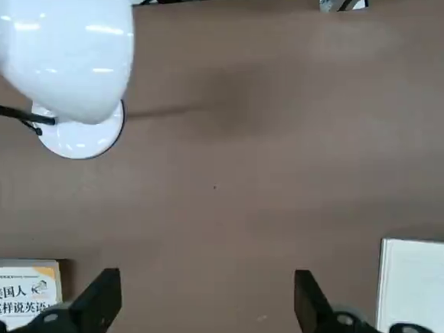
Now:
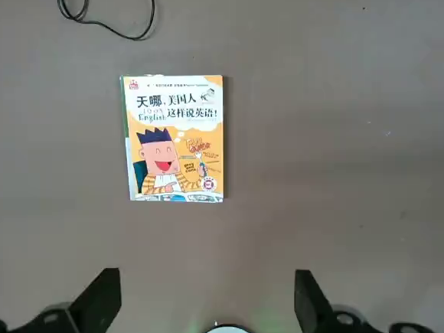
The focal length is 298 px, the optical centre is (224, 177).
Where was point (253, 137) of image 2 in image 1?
hidden
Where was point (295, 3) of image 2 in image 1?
[139, 185]
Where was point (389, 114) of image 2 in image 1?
[257, 297]
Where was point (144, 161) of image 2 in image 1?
out of view
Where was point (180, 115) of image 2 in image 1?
[7, 311]
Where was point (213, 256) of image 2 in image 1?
out of view
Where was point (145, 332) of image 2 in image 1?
out of view
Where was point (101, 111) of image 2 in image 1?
out of view
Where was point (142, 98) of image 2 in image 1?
out of view
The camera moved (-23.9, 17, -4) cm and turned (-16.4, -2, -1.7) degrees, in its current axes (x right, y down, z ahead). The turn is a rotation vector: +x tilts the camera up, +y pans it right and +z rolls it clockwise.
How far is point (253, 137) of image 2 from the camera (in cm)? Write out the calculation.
In image 1: hidden, so can't triangulate
Depth by eye ≈ 57.0 cm
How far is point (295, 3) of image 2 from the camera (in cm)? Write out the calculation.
In image 1: (139, 185)
Lens distortion: small
With the camera's turn undone = (139, 185) rotated by (16.4, 2, 1.7) degrees = (149, 96)
Disparity in x = 149 - 295 = -146 px
Pixels from centre = 149 - 224 = -75 px
Depth = (focal length × move right - pixels from centre × move ahead) / disparity = (298 × (-23.9) - (-75) × (-4)) / (-146) = (-7122.2 - 300) / (-146) = -7422.2 / (-146) = 50.8 cm
